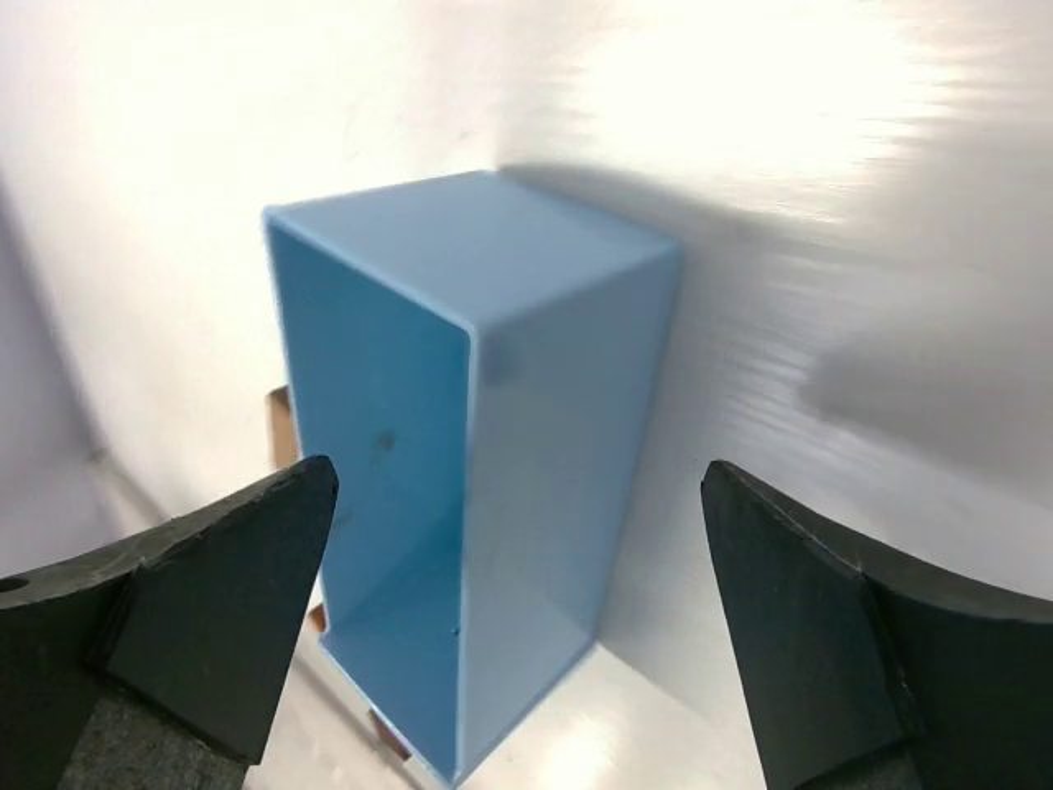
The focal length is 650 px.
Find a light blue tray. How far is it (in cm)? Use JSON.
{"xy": [473, 320], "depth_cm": 11.5}
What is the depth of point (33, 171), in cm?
50.2
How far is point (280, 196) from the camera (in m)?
0.282
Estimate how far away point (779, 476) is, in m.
0.172
